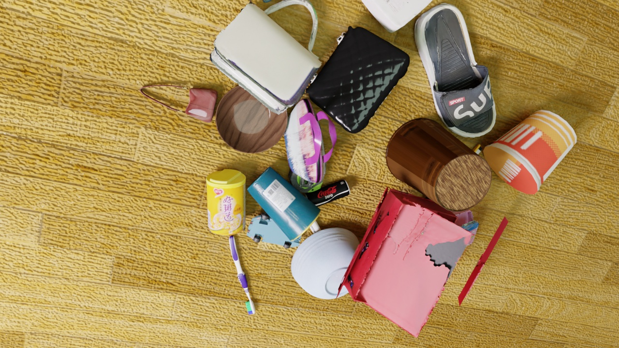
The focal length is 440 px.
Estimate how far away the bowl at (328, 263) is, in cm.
85.9
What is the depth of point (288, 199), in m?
0.75
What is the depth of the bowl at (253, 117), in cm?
74.9
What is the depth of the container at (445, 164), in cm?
78.5
